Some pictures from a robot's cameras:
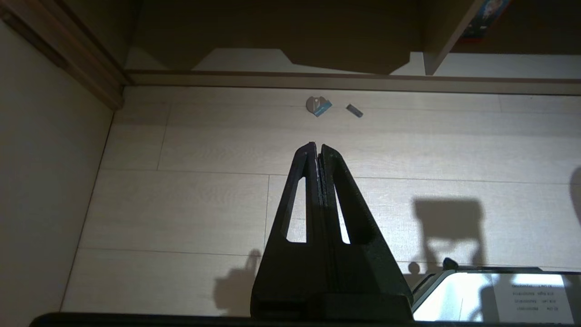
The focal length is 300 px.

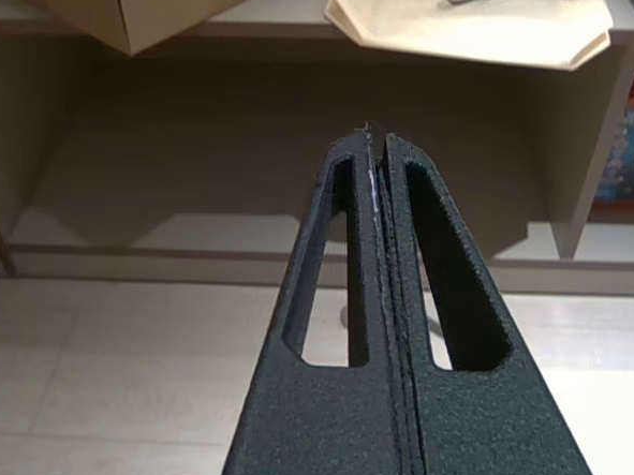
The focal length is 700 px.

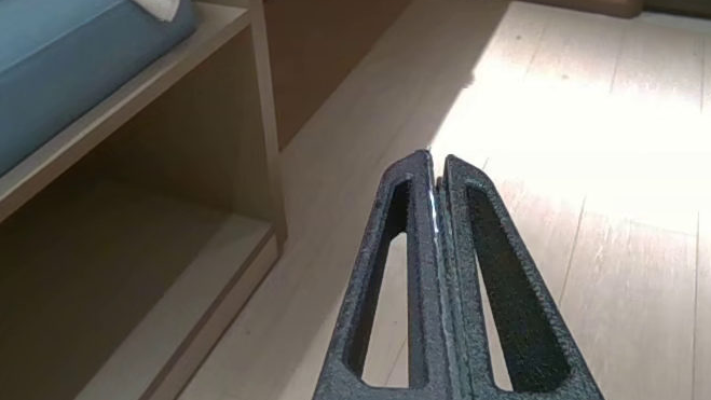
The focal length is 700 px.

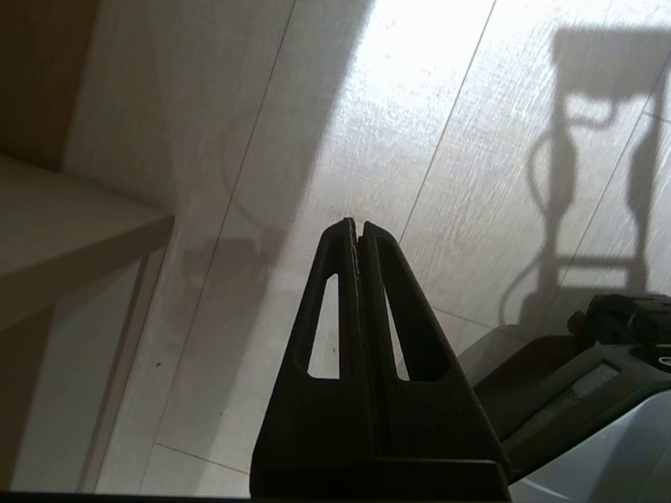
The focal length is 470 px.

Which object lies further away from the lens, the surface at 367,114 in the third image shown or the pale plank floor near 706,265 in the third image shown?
the surface at 367,114 in the third image shown

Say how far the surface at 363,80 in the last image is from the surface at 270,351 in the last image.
12.3in

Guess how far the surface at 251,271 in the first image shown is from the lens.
25.6in.

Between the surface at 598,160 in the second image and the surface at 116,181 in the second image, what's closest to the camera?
The surface at 598,160 in the second image.

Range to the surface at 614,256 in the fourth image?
It's roughly 20.9in from the lens.

